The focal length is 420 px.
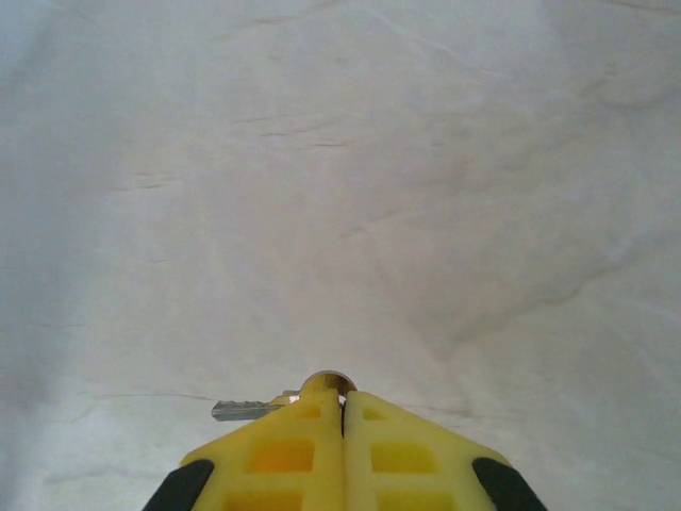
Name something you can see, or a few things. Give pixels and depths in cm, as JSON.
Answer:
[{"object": "key", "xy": [243, 409], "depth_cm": 14.7}]

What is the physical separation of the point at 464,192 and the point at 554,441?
0.07m

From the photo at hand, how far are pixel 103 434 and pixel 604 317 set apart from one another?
0.21 m

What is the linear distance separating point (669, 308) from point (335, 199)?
0.08m

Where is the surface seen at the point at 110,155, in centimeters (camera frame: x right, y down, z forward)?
(-8.5, -3.8, 15.7)

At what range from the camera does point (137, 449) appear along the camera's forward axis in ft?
0.59

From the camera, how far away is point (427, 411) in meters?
0.12

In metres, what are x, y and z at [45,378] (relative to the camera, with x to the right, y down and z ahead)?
(-0.143, 0.060, 0.205)

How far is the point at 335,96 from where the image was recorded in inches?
4.48

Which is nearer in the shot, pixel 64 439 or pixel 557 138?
pixel 557 138

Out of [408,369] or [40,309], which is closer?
[408,369]

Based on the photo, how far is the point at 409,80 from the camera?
10.5 centimetres

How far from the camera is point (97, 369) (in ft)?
0.60

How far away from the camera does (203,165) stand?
138 millimetres

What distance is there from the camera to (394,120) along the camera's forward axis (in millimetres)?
108

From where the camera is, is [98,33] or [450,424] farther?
[98,33]

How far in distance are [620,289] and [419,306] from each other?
0.05 meters

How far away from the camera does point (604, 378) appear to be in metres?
0.10
